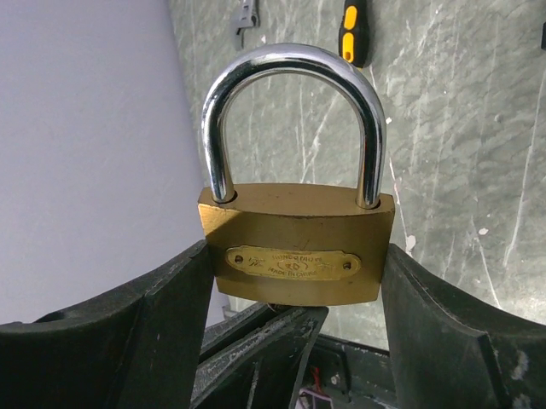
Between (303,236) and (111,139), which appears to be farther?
(111,139)

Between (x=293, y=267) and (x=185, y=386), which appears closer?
(x=185, y=386)

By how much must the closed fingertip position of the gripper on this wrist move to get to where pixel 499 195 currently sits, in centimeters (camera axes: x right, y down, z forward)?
(17.5, -2.5, 13.4)

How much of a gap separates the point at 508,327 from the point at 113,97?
81.9cm

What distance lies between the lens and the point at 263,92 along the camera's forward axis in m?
0.555

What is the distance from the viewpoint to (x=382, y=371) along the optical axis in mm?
433

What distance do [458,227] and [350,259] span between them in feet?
0.765

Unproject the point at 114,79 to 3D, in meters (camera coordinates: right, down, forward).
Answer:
(-0.312, -0.249, 0.768)

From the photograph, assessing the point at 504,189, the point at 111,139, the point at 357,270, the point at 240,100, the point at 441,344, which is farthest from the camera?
the point at 111,139

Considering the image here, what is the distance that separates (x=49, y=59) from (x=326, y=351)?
2.306 feet

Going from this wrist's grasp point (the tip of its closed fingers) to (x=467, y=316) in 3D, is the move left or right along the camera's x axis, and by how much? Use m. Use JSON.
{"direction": "right", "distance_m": 0.029}

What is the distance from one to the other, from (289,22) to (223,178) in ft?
1.358

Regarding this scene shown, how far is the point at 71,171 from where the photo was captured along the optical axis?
2.327 feet

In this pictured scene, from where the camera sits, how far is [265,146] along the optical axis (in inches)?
22.60

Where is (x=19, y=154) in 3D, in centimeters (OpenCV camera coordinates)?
(-43.0, -8.5, 67.4)

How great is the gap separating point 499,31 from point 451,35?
0.041 meters

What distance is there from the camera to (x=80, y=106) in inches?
28.77

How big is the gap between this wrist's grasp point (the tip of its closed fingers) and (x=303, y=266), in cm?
1.5

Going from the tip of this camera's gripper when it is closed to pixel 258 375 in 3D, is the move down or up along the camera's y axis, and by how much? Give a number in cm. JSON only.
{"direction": "down", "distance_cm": 5.9}

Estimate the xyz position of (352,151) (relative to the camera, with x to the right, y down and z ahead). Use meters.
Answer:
(0.092, -0.061, 0.418)

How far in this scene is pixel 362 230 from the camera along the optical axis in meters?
0.127

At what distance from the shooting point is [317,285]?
0.140m

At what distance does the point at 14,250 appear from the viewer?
653 mm

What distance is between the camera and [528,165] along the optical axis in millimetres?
261

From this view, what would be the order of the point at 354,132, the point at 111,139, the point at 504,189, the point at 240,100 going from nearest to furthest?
the point at 504,189 < the point at 354,132 < the point at 240,100 < the point at 111,139

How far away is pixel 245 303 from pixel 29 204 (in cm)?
41.3

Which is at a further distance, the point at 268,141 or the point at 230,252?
the point at 268,141
